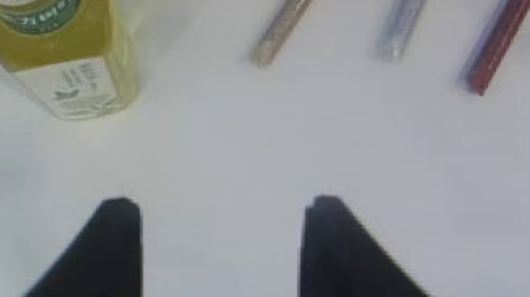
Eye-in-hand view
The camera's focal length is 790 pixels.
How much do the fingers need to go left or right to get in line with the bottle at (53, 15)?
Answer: Left: 2.8 inches
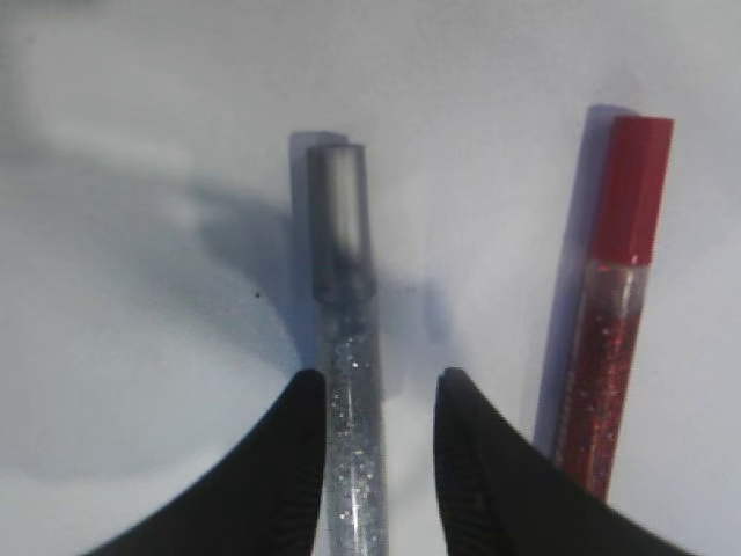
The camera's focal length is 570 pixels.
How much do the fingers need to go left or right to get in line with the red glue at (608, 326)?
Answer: Right: 2.1 inches
